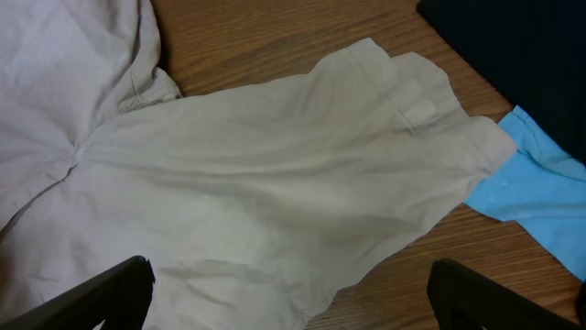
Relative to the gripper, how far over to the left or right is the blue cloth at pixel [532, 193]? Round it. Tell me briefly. 21 cm right to line up with the blue cloth.
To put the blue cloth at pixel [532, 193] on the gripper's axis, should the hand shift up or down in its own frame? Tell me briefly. Move down.
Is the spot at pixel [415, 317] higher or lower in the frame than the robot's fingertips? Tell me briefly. The spot at pixel [415, 317] is lower in the frame.
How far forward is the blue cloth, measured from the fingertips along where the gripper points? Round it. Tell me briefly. Around 15 cm to go.
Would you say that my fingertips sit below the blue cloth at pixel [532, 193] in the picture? Yes.
